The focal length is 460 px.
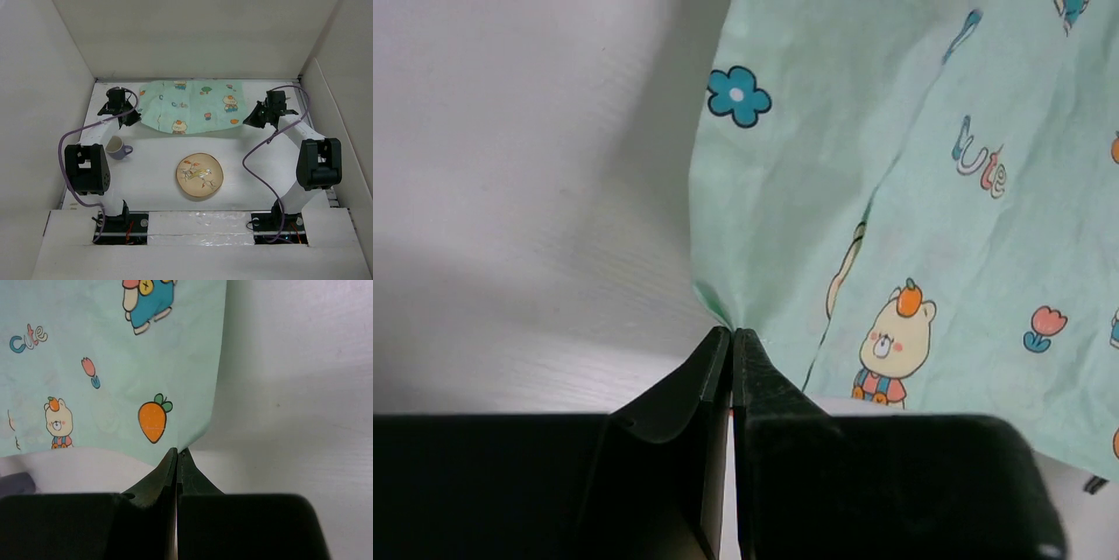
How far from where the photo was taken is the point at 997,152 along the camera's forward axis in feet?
0.99

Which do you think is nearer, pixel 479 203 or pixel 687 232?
pixel 479 203

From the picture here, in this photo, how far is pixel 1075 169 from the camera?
34.5 centimetres

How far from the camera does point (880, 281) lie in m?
0.28

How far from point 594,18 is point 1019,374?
38.8 centimetres

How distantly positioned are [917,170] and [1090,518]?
21.72 inches

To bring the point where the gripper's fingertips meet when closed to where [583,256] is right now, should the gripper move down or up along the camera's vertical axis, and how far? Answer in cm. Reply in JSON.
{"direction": "up", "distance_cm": 3.0}

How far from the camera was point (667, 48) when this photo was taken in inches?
7.98

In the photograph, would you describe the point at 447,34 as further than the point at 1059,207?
No

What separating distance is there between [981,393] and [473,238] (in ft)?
1.18

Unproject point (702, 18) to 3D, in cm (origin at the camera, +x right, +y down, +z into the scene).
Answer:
(-2.1, -12.2, 20.5)

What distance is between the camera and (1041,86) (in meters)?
0.30

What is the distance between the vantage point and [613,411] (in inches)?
9.38

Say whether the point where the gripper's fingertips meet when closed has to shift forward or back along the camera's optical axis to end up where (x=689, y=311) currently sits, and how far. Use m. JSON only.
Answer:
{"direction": "forward", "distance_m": 0.092}

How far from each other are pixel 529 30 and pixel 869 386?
0.867ft

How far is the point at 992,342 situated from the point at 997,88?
0.19 m

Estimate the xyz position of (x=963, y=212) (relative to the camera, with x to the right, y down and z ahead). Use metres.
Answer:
(0.143, -0.049, 0.303)

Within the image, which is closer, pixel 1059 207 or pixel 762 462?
pixel 762 462

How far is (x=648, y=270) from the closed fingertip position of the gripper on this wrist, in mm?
91

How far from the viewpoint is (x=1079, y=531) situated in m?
0.55

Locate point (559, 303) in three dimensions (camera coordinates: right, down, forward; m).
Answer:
(-0.088, 0.008, 0.212)

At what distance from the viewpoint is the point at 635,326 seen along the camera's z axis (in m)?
0.23

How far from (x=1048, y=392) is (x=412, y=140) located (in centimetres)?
46.7

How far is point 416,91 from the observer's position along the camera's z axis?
169mm

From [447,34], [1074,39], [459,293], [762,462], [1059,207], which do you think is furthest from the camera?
[1059,207]

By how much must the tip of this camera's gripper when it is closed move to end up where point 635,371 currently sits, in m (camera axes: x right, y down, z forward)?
(-0.054, 0.028, 0.088)

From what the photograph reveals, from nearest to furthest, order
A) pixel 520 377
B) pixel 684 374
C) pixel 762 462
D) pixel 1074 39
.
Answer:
pixel 762 462 → pixel 684 374 → pixel 520 377 → pixel 1074 39
